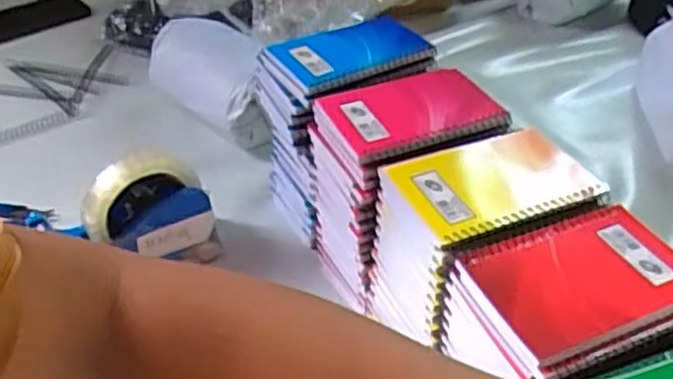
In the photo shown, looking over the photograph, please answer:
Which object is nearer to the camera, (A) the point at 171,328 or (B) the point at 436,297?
(A) the point at 171,328

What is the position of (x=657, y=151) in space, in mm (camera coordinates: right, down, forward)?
(368, -45, 816)

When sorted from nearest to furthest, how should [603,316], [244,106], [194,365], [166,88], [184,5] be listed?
[194,365] < [603,316] < [244,106] < [166,88] < [184,5]

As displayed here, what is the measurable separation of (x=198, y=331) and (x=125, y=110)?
62.1cm

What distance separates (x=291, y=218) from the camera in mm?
714

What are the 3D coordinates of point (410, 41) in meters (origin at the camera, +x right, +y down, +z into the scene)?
(0.066, -0.134, 0.625)

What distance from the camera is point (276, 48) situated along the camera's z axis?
2.026 ft

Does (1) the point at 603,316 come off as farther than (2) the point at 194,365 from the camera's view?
Yes

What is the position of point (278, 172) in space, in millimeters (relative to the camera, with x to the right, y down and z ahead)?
(-62, -19, 742)

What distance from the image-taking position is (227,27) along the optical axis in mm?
872

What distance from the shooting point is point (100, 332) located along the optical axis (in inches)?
10.68

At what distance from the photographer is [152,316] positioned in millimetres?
278

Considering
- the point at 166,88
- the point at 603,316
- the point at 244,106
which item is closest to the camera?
the point at 603,316

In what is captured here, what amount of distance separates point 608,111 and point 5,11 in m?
0.870

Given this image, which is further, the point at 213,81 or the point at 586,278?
the point at 213,81

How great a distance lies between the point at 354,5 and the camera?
873mm

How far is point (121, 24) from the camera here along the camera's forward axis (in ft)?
3.103

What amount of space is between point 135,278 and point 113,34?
762 mm

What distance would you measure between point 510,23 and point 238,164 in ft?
1.718

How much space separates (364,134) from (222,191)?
0.270 meters

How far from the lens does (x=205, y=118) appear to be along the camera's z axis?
80.8cm

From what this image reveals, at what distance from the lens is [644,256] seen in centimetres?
44.5

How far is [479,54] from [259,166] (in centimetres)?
39.4
